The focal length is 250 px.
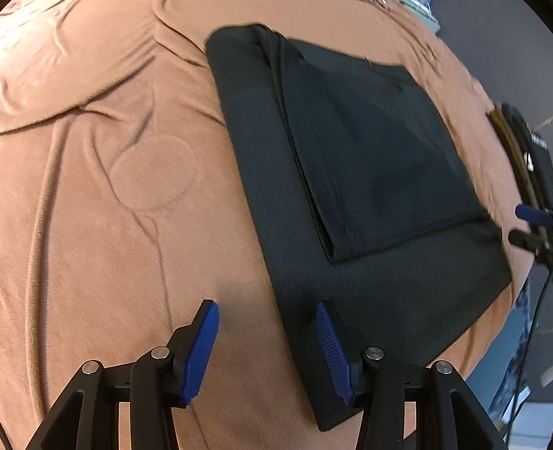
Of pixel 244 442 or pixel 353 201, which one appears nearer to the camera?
pixel 244 442

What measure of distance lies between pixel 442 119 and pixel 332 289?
0.264m

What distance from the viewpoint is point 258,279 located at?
0.422 ft

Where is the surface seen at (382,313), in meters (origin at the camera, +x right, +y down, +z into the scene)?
(0.065, 0.053, 0.133)

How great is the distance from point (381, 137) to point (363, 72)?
3.92 inches

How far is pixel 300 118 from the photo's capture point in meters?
0.155

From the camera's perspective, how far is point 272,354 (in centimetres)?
11.5

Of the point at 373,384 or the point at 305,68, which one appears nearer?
the point at 373,384

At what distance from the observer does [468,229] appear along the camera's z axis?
0.182m

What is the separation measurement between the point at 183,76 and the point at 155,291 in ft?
0.536

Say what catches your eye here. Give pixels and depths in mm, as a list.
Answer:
- black garment (363, 187): 155 mm
- tan blanket (103, 203): 115 mm
- round imprint (155, 172): 131 mm

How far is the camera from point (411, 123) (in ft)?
0.665

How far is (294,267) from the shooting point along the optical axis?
12.7 cm

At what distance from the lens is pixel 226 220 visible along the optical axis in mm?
135

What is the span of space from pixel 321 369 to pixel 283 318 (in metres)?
0.035

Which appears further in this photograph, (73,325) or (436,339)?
(436,339)

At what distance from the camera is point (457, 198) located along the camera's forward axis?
18.5cm

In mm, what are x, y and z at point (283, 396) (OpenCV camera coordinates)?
(5, 89, 106)
